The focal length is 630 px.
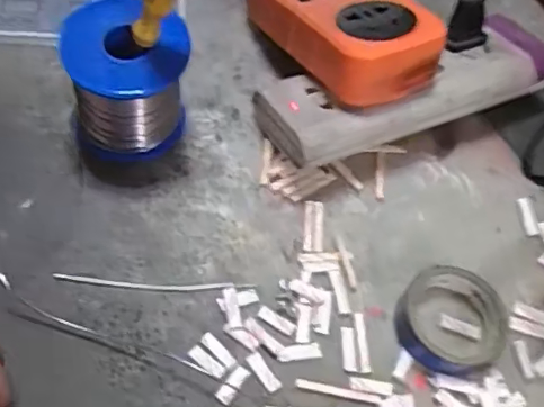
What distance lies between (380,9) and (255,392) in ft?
0.697

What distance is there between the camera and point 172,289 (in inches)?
12.76

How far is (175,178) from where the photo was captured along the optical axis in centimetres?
35.5

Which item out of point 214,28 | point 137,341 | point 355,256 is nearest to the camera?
point 137,341

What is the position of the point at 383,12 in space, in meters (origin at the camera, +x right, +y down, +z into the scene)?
(0.059, -0.102, 0.347)

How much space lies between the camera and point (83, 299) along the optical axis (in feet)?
1.031

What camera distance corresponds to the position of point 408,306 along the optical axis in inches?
13.47

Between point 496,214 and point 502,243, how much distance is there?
18 millimetres

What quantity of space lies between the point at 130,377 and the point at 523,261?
22.8cm

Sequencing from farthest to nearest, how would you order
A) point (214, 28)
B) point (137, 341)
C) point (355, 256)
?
point (214, 28), point (355, 256), point (137, 341)

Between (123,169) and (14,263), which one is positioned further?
(123,169)

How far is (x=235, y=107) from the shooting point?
15.06 inches

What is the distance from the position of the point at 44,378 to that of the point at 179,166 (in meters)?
0.137

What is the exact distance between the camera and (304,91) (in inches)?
14.23

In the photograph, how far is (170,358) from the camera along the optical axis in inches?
12.11

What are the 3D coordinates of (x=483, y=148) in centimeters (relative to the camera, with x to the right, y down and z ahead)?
(13.0, -3.3, 40.3)

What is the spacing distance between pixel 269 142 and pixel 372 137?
0.060 metres

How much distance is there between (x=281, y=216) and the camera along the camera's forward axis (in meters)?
0.357

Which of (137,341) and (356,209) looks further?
(356,209)

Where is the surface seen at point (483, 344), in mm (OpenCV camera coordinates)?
(110, 74, 337)

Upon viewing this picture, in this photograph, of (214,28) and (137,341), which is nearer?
(137,341)

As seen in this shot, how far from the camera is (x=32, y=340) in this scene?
0.984ft
